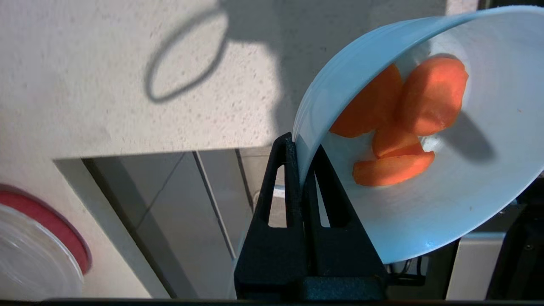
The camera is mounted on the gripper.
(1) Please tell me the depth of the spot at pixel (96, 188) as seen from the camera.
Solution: Approximately 45.0 centimetres.
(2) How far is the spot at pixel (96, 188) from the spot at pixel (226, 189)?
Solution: The distance is about 67.0 centimetres.
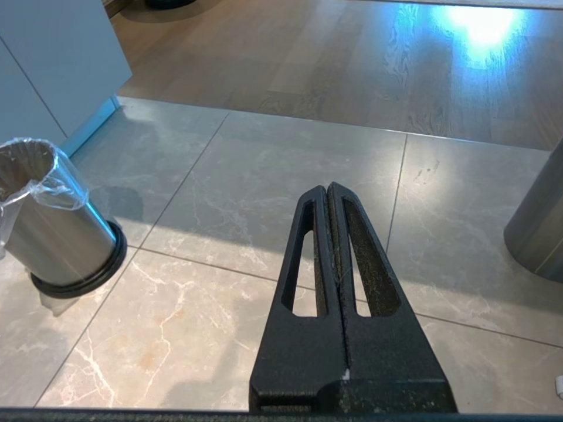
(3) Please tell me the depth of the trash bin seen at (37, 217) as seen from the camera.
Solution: Approximately 71.5 centimetres.
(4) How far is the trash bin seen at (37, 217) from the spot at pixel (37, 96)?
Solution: The distance is about 45.1 centimetres.
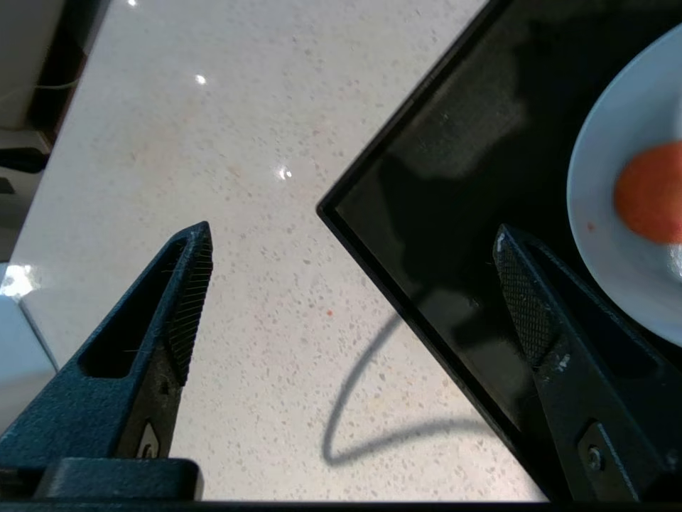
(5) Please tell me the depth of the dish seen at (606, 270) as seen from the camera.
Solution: Approximately 18.4 centimetres.
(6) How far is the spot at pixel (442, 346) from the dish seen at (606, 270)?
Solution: The distance is about 10.2 centimetres.
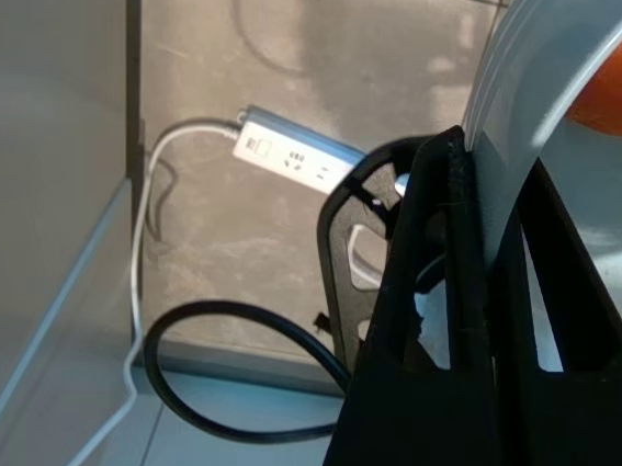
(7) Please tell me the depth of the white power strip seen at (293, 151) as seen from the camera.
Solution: Approximately 83.0 centimetres.
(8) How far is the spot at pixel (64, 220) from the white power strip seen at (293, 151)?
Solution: The distance is about 28.6 centimetres.
